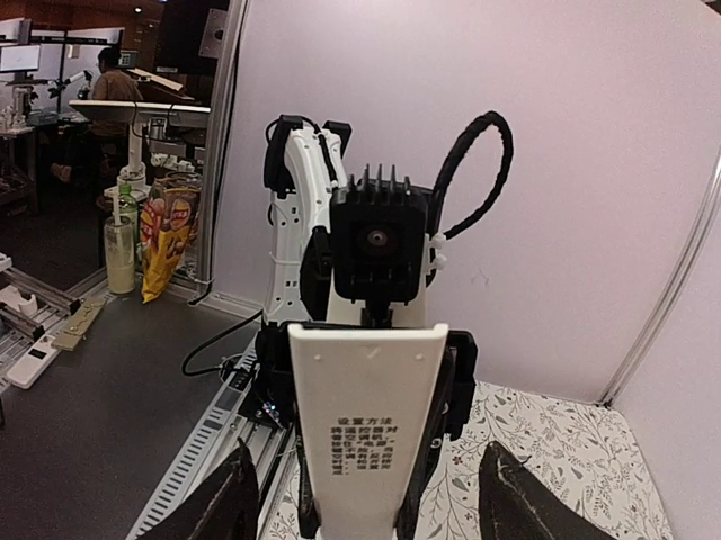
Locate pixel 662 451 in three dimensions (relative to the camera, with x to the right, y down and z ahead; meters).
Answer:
(0.621, 0.381, 0.560)

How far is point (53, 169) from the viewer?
2.62 metres

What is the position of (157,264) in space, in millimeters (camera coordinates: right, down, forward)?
(-430, -5, 729)

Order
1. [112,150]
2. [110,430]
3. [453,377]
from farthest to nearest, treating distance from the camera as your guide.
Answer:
[112,150] > [110,430] > [453,377]

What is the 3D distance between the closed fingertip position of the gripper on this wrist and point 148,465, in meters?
0.50

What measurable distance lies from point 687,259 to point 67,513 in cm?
117.3

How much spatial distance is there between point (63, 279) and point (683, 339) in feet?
9.33

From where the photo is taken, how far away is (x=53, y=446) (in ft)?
1.26

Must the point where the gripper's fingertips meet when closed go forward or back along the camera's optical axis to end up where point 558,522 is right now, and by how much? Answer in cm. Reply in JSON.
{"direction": "back", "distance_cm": 4.0}

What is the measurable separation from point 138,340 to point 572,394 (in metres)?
0.99

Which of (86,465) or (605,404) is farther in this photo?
(605,404)

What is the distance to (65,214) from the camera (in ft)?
8.69

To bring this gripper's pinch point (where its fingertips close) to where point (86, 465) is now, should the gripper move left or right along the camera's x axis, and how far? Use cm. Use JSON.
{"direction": "left", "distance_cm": 37.9}

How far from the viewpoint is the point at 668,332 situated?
66.2 cm

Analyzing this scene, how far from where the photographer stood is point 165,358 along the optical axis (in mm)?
618

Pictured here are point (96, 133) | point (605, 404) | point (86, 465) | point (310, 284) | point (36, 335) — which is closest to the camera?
point (310, 284)

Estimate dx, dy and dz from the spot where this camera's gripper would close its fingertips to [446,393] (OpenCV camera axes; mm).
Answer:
(34, 1, 60)

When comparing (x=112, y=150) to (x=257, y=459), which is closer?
(x=257, y=459)

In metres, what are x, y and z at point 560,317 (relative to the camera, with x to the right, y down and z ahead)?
(0.431, 0.110, 0.756)

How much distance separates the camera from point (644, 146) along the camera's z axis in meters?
0.59

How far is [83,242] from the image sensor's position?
2.33 m

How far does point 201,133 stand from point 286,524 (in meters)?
0.79

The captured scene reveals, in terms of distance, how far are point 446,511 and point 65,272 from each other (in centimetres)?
252.2

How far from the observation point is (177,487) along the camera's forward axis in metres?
0.41

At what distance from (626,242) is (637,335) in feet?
0.83

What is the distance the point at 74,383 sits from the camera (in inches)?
19.50

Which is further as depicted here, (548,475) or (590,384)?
(590,384)
